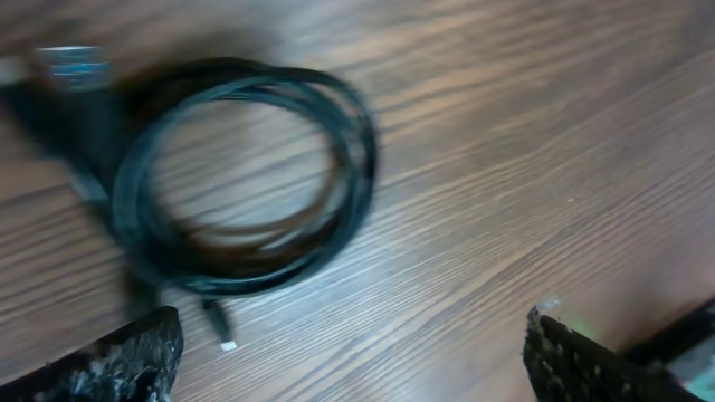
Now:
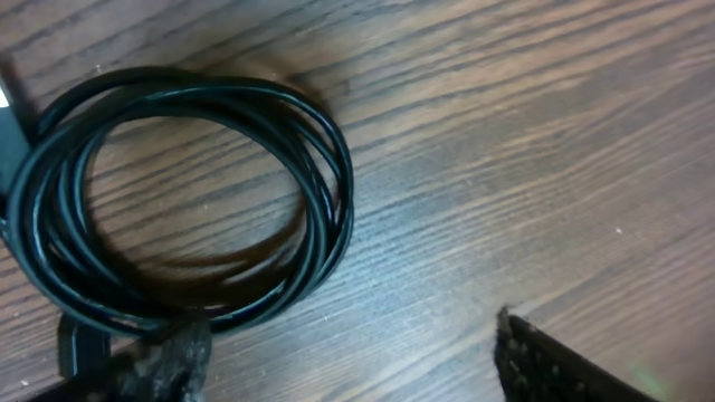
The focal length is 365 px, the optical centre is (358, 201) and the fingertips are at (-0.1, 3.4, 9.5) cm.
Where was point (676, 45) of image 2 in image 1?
[611, 56]
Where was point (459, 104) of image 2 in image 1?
[460, 96]
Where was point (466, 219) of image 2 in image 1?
[460, 191]
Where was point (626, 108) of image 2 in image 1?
[578, 104]
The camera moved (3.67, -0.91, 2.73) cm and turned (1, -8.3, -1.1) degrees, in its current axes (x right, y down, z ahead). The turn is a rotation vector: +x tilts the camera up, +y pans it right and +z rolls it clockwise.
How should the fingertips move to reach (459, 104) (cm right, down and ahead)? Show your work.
Match in image 1: (460, 96)
Lens distortion: small
Corrected for the turn = (460, 96) rotated by (-1, 8.3, 1.1) degrees = (521, 100)
Shift in x = 521 - 459 = 62 px
Pixels from centre = 521 - 358 = 163 px
Depth = (focal length * move right - pixels from centre * move ahead) / shift = (365 * 3.67 - 163 * 2.73) / 62 = (1339.55 - 444.99) / 62 = 894.56 / 62 = 14.4 cm
Right of the camera = (x - centre x) * depth / focal length = (459 - 358) * 14.4 / 365 = 4.0 cm
Down from the camera = (y - centre y) * depth / focal length = (104 - 201) * 14.4 / 365 = -3.8 cm
From the fingertips = (right, down, depth) - fingertips = (4.0, -3.8, 14.4) - (-0.1, 3.4, 9.5) = (4.1, -7.2, 4.9) cm
Between the fingers? no
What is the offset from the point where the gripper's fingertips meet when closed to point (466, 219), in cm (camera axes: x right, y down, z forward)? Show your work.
Match in image 1: (460, 191)
Lens distortion: small
Corrected for the turn = (460, 191) rotated by (-1, 8.3, 1.1) degrees = (520, 200)
Shift in x = 520 - 466 = 54 px
Pixels from centre = 520 - 358 = 162 px
Depth = (focal length * move right - pixels from centre * move ahead) / shift = (365 * 3.67 - 162 * 2.73) / 54 = (1339.55 - 442.26) / 54 = 897.29 / 54 = 16.6 cm
Right of the camera = (x - centre x) * depth / focal length = (466 - 358) * 16.6 / 365 = 4.9 cm
Down from the camera = (y - centre y) * depth / focal length = (219 - 201) * 16.6 / 365 = 0.8 cm
From the fingertips = (right, down, depth) - fingertips = (4.9, 0.8, 16.6) - (-0.1, 3.4, 9.5) = (5.0, -2.6, 7.1) cm
Between the fingers? no
